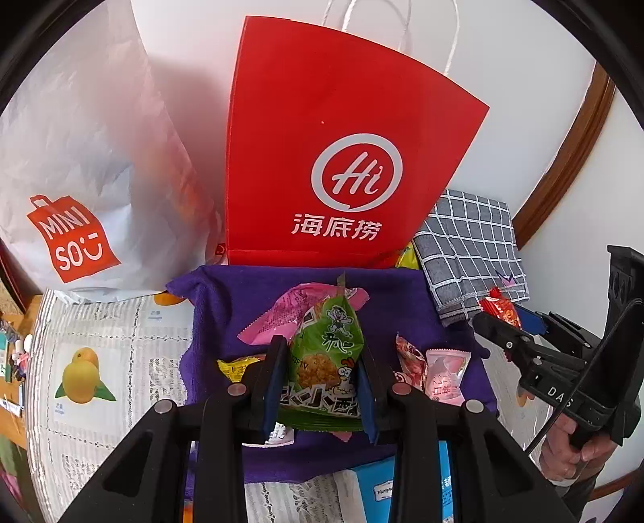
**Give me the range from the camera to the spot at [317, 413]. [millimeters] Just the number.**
96

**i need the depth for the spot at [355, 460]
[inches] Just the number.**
6.5

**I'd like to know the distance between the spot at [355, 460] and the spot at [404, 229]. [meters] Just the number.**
0.248

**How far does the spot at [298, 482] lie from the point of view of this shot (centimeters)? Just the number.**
15.6

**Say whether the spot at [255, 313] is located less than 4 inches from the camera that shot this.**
nope

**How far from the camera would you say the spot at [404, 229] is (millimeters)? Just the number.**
276

